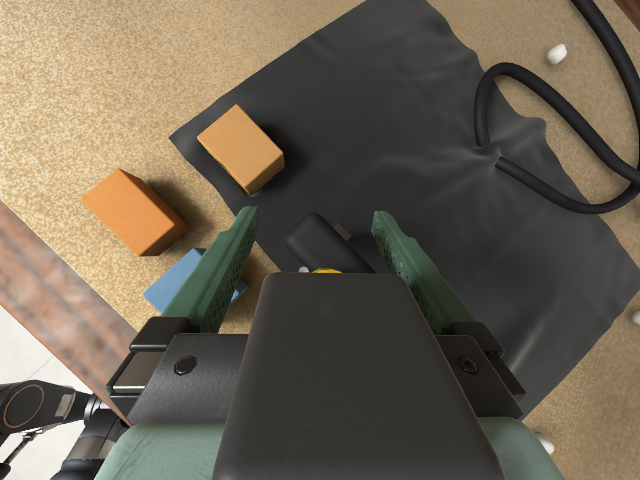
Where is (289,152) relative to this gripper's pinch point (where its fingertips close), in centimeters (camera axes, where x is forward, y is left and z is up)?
(18.6, 4.4, 11.8)

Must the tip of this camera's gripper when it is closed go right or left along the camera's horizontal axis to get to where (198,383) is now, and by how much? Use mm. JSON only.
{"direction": "left", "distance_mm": 24}

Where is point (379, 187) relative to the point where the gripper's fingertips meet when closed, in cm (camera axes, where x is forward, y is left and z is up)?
(20.7, -9.8, 6.9)

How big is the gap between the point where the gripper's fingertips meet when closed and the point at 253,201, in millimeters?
202

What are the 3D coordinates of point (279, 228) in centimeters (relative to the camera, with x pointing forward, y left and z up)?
(35.0, 6.1, 1.7)

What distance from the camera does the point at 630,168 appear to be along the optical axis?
1.345 feet

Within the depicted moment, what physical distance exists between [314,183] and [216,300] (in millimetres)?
292

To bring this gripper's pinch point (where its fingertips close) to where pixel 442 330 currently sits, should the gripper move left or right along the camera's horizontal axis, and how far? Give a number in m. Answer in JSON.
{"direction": "right", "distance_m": 0.045}

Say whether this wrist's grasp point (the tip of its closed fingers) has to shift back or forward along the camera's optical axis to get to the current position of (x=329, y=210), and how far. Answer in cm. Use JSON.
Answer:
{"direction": "forward", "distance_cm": 19.5}

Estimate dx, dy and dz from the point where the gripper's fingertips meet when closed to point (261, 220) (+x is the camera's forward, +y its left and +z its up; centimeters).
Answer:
(17.6, 8.4, 1.4)

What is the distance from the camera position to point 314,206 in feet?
1.181

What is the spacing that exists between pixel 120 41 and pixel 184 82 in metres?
0.106

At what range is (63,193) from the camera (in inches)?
12.74

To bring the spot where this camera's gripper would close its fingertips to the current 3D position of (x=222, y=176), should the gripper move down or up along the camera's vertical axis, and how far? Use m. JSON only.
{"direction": "up", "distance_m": 0.077}

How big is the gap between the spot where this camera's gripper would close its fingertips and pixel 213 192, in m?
0.244

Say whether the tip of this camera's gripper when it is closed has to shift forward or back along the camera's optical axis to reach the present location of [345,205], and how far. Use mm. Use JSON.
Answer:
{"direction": "forward", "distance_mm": 199}

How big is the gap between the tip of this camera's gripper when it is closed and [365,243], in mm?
214

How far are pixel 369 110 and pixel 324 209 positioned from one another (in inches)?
7.16

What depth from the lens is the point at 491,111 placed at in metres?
0.410

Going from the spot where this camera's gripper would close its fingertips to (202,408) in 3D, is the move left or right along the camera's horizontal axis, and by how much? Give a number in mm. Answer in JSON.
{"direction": "left", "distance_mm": 21}
